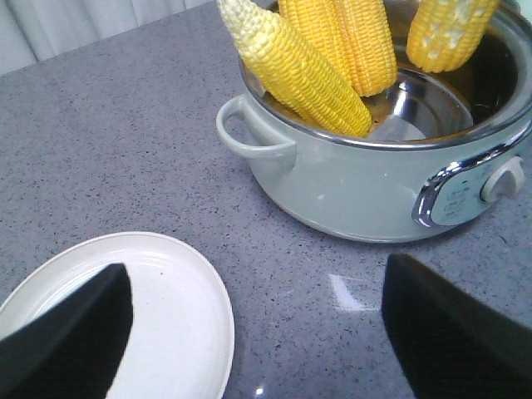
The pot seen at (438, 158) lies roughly 197mm from the fingertips.
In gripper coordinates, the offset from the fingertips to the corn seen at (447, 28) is 151mm right, 64mm up and 242mm forward.
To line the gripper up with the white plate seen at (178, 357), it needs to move 59mm left.
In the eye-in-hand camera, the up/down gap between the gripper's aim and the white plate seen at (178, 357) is 170mm down.
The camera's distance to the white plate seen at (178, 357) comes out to 318mm.
